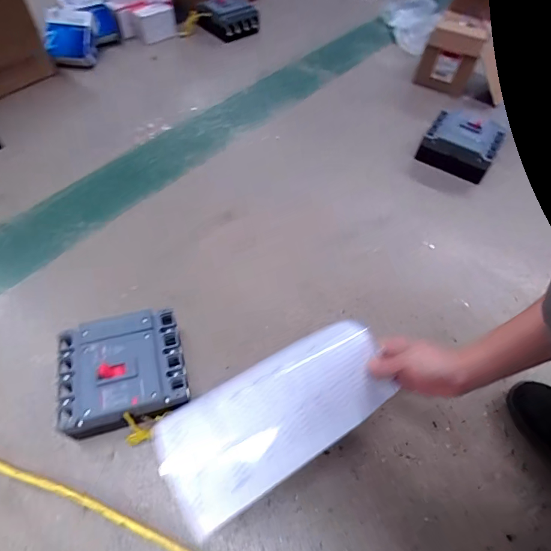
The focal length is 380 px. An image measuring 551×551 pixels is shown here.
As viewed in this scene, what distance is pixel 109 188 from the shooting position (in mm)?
821

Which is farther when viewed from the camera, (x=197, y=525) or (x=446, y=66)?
(x=446, y=66)

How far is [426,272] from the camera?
28.72 inches

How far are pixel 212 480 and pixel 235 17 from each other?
1.332m

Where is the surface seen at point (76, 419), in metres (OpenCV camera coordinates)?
(-0.257, 0.186, 0.488)

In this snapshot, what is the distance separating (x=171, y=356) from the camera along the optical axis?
0.555 m

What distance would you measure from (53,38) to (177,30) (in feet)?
1.228

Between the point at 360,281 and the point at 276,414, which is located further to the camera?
the point at 360,281

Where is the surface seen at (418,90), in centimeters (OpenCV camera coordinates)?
(43.6, -56.7, 115.9)

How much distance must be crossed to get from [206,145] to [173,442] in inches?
28.14

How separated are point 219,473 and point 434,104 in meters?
1.129

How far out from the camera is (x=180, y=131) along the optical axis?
3.039ft

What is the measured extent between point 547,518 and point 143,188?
90.1cm

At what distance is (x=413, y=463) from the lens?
0.536 meters

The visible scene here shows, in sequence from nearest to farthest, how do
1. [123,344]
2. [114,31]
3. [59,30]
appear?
[123,344], [59,30], [114,31]

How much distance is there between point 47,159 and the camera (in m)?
1.008

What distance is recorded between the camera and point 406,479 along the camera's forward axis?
20.62 inches

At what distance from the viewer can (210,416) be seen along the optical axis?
0.465 meters

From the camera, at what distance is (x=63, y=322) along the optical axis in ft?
2.056

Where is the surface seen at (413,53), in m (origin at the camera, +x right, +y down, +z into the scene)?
(0.452, -0.728, 1.242)

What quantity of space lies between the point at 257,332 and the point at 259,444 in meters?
0.219

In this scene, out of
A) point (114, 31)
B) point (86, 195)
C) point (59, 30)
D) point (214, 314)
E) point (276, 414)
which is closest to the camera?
point (276, 414)

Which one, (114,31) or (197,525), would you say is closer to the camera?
(197,525)
